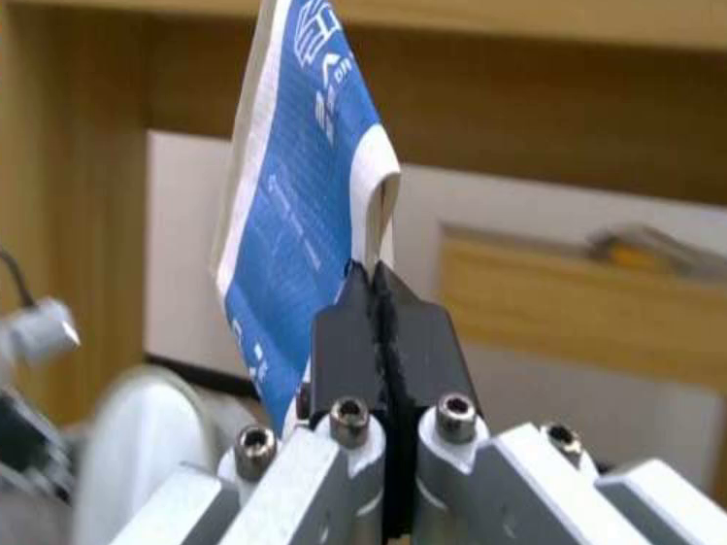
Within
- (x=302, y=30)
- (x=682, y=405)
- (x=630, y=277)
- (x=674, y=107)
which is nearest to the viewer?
(x=302, y=30)

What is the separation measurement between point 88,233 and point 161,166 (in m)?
0.461

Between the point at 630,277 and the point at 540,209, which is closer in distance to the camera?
the point at 630,277

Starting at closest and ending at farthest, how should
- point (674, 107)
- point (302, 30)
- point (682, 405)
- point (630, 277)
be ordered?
point (302, 30) → point (630, 277) → point (674, 107) → point (682, 405)

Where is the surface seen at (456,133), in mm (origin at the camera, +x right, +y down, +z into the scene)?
(177, -201, 938)

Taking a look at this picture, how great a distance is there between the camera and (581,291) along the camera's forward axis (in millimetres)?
581

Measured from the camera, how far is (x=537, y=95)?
892 millimetres

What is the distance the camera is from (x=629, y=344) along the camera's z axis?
23.34 inches

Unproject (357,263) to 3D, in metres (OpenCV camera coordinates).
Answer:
(-0.002, -0.002, 0.146)

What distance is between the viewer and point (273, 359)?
179 mm

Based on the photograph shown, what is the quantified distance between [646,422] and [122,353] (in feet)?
4.355

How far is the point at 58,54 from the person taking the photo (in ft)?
2.539

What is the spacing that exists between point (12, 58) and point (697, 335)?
99.1 cm

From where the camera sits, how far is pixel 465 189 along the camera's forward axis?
1177 millimetres

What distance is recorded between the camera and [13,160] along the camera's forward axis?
71.3cm

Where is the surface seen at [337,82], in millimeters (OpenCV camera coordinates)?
(-9, -48, 159)

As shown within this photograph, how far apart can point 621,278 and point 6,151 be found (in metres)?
0.880

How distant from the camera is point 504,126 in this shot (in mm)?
916

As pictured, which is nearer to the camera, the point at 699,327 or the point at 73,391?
the point at 699,327

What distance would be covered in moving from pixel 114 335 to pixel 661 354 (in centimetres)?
101.1

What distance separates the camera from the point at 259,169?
19.3 centimetres

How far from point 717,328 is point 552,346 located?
18.9cm
